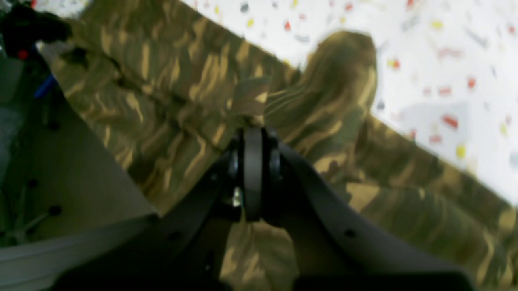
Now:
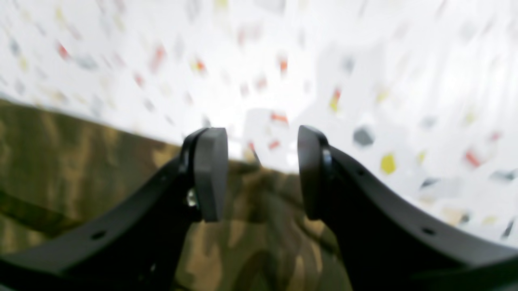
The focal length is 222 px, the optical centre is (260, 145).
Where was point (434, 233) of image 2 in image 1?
on the gripper
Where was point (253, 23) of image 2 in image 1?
[429, 56]
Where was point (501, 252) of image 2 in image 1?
on the gripper
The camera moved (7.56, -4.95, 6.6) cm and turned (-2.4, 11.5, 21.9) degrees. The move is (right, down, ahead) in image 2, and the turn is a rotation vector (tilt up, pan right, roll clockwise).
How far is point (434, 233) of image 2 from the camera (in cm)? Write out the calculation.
In image 1: it moves with the camera, so can't triangulate
Depth ~ 5.2 cm
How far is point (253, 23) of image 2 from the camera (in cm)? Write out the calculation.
In image 1: (429, 56)
Lens distortion: small
With the camera's turn undone = (429, 56) rotated by (2.4, -11.5, -21.9) degrees = (330, 11)
Disparity in x = 330 - 253 = 77 px
Pixels from centre = 330 - 260 = 70 px
Depth = (focal length * move right - pixels from centre * move ahead) / disparity = (222 * 7.56 - 70 * 6.6) / 77 = (1678.32 - 462) / 77 = 1216.32 / 77 = 15.8 cm
